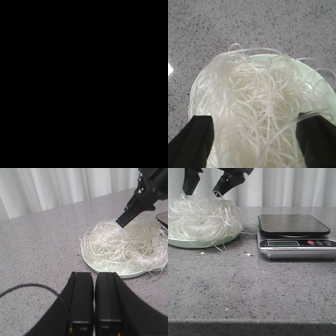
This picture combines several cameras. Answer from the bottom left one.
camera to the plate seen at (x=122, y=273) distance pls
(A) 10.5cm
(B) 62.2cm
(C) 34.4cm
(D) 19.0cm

C

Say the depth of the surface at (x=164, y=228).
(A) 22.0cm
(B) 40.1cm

B

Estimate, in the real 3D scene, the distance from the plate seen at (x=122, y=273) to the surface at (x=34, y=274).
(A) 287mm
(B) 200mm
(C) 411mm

B

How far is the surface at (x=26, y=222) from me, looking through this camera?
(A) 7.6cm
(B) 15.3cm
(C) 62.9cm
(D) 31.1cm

C

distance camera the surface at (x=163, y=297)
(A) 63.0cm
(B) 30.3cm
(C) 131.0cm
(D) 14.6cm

B

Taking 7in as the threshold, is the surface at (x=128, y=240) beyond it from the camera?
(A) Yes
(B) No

A

